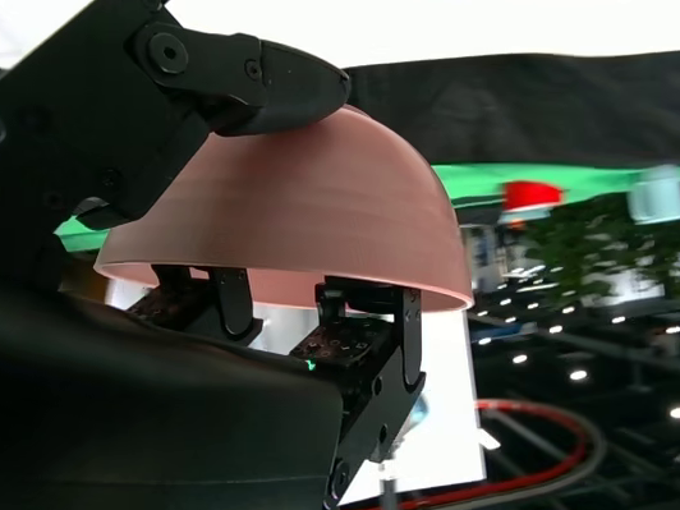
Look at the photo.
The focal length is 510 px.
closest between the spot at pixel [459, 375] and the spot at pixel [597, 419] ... the spot at pixel [459, 375]
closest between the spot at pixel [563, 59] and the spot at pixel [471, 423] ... the spot at pixel [563, 59]
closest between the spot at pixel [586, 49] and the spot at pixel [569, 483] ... the spot at pixel [586, 49]
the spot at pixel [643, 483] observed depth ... 344 centimeters
